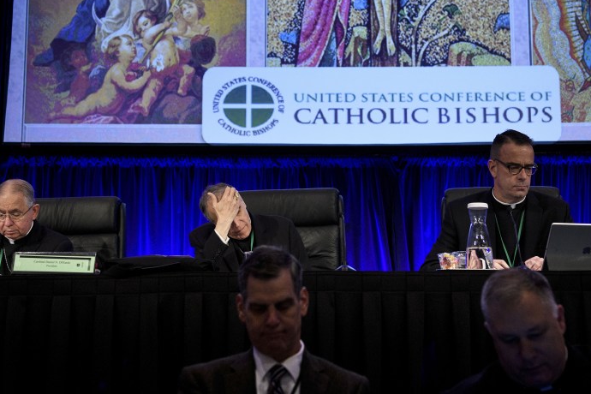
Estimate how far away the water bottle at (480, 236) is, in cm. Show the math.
Endpoints: (479, 202), (479, 269)
Physical span ≈ 23.1 cm
Span in the image = 269 - 202 = 67 px
Focal length ≈ 820 px
Depth = focal length × physical span / span in the image = 820 × 23.1 / 67 = 282.7 cm
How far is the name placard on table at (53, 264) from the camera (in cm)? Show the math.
Endpoints: (12, 263), (96, 263)
Physical span ≈ 26.7 cm
Span in the image = 96 - 12 = 84 px
Depth = focal length × physical span / span in the image = 820 × 26.7 / 84 = 260.6 cm
